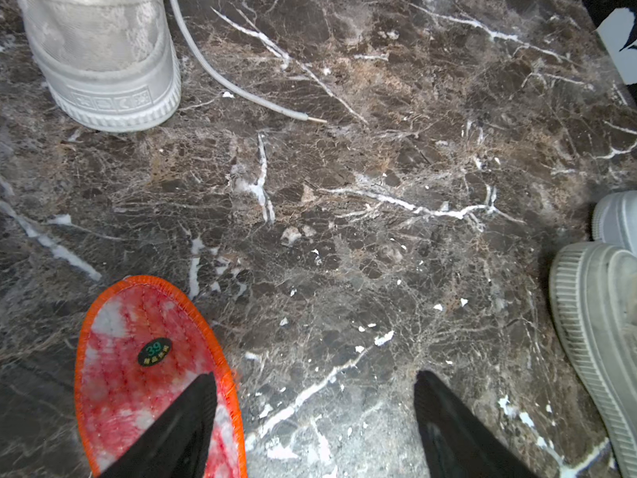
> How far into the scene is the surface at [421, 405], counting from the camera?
0.094 m.
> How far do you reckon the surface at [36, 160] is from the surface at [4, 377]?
0.118 m.
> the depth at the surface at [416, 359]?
0.214 m.
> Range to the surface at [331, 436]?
0.181 m.
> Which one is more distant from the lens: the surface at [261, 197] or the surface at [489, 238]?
The surface at [489, 238].
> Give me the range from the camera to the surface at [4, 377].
0.137 m.
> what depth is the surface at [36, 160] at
0.164 m.
